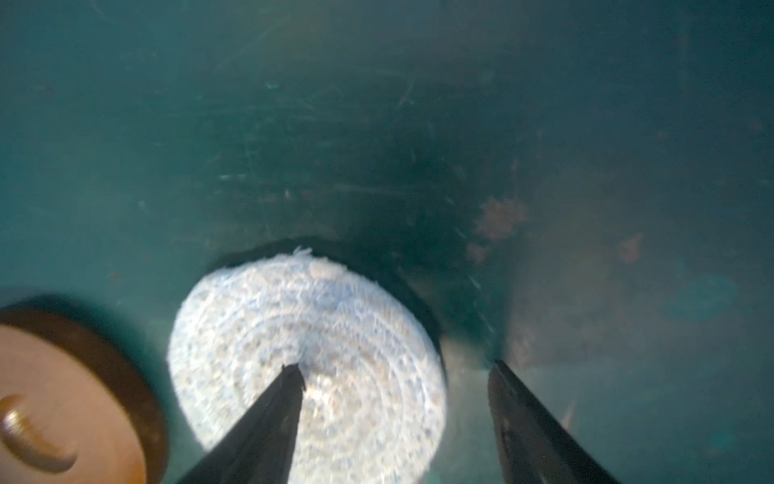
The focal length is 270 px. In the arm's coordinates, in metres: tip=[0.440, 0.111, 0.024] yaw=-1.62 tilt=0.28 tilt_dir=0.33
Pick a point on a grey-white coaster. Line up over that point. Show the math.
Grey-white coaster: pixel (335, 335)
Spot straight below the gripper: (386, 373)
Error right in the picture ≈ -0.019 m
Error up in the picture ≈ 0.012 m
Picture right, in the arm's axes = (cos(yaw), sin(yaw)) = (cos(-1.62), sin(-1.62)) = (-0.049, -0.999)
Picture up, in the arm's axes = (-sin(yaw), cos(yaw)) = (0.999, -0.049)
Move = error right * picture right + error up * picture up = -0.019 * (-0.049, -0.999) + 0.012 * (0.999, -0.049) = (0.013, 0.018) m
Goal = tip + move = (0.440, 0.111) + (0.013, 0.018) = (0.453, 0.129) m
Distance to move = sqrt(0.013^2 + 0.018^2) = 0.022 m
Lined up before the move (within 0.02 m)? 0.022 >= 0.02, so no
